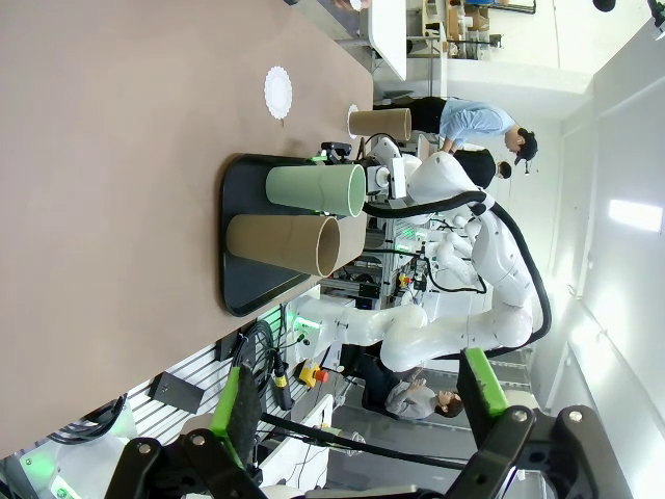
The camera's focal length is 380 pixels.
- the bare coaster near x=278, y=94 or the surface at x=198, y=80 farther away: the bare coaster near x=278, y=94
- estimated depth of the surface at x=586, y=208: 3.67m
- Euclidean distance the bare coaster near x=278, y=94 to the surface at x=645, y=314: 3.32m
